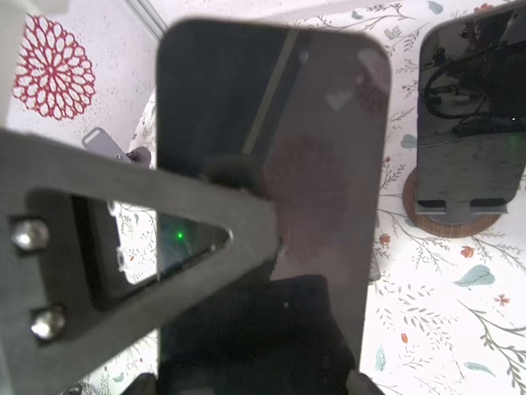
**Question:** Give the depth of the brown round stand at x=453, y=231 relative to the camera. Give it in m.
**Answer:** Approximately 0.284 m.

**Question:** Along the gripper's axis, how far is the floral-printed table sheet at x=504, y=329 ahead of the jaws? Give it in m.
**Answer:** Approximately 0.122 m.

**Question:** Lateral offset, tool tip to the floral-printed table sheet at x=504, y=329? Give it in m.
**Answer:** Right: 0.235 m.

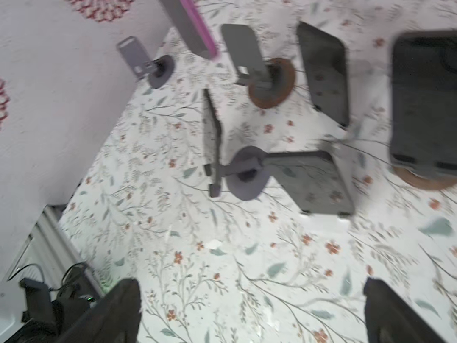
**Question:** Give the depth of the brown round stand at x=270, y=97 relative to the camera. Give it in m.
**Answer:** Approximately 0.487 m.

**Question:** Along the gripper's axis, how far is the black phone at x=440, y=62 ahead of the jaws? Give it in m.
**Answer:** Approximately 0.159 m.

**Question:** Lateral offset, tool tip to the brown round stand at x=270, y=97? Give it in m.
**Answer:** Right: 0.036 m.

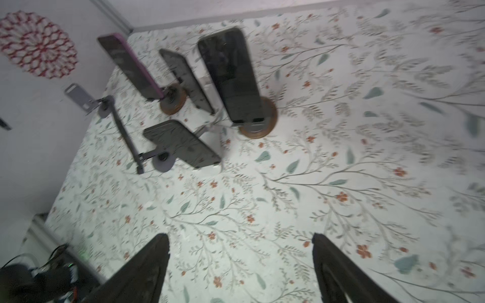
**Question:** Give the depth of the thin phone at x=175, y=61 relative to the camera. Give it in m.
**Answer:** Approximately 0.296 m.

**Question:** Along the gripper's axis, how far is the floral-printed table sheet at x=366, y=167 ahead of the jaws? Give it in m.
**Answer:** Approximately 0.171 m.

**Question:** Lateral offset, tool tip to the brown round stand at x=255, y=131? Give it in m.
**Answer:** Right: 0.034 m.

